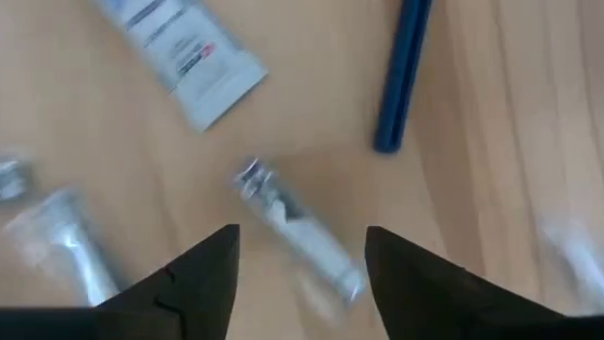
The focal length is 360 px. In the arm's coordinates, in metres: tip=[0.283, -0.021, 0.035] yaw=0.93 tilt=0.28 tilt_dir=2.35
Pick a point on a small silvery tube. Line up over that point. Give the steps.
Small silvery tube: at (296, 229)
Where the gripper would land: (296, 211)
Offset right in the picture ~ 0.000 m
Offset up in the picture ~ -0.008 m
Picture right, in the arm's axes = (cos(yaw), sin(yaw)) = (cos(0.93), sin(0.93)) = (0.598, 0.802)
Picture up, in the arm's axes = (-sin(yaw), cos(yaw)) = (-0.802, 0.598)
Move = offset right * picture right + offset up * picture up = 0.000 * (0.598, 0.802) + (-0.008) * (-0.802, 0.598) = (0.006, -0.005) m
Goal = tip + move = (0.283, -0.021) + (0.006, -0.005) = (0.289, -0.026) m
Length of the move = sqrt(0.006**2 + (-0.005)**2) = 0.008 m
Already lined up (within 0.02 m)? 0.008 < 0.02, so yes
